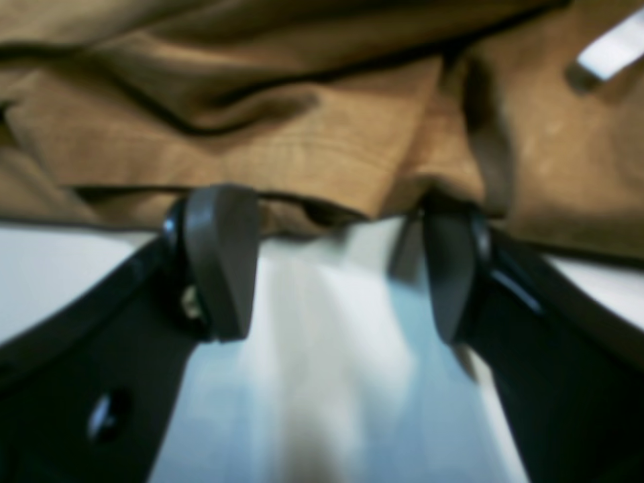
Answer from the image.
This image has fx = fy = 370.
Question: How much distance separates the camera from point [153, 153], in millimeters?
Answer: About 114 mm

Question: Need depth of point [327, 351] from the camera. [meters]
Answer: About 0.127 m

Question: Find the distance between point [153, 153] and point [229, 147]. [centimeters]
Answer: About 2.3 cm

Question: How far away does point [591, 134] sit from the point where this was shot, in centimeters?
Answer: About 8.6 cm

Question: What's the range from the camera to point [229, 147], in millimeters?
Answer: About 112 mm

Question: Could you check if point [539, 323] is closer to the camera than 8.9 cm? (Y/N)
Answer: Y

